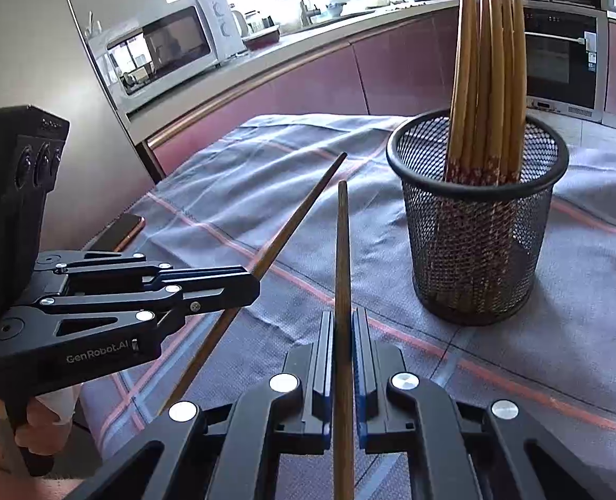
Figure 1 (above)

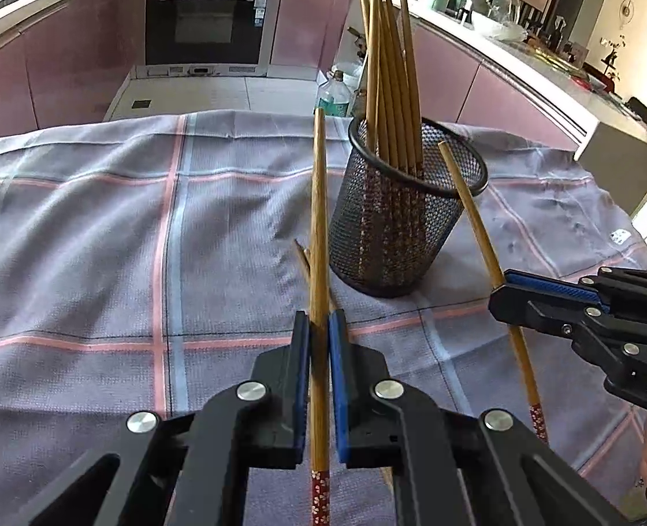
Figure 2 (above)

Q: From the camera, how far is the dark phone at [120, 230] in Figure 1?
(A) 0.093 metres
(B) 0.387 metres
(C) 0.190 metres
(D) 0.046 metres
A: B
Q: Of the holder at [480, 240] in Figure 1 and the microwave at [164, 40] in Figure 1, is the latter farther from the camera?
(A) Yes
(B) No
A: A
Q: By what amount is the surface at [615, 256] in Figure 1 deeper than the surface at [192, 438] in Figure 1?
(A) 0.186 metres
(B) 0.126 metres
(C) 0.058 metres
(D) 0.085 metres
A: D
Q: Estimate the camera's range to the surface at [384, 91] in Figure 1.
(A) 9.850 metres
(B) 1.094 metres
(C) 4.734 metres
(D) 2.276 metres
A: B
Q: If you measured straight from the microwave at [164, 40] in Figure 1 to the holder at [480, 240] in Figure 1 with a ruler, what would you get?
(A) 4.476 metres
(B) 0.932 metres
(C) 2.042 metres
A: B
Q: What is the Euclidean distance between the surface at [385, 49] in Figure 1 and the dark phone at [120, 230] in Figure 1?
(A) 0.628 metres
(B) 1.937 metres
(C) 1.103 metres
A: C
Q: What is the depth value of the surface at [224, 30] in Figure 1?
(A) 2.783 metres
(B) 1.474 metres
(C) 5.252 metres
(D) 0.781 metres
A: D
